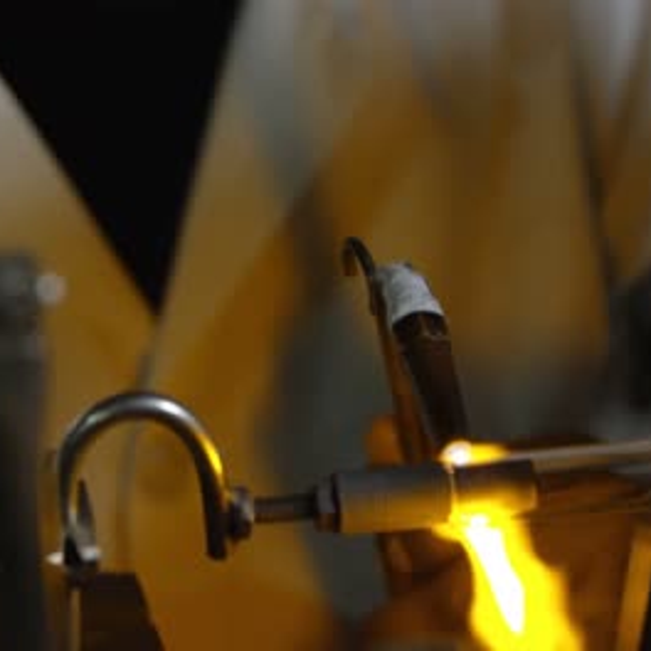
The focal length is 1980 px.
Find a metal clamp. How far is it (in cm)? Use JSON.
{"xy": [193, 437], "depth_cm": 59.9}
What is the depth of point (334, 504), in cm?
61.5
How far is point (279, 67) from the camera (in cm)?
85.4
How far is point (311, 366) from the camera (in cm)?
89.6
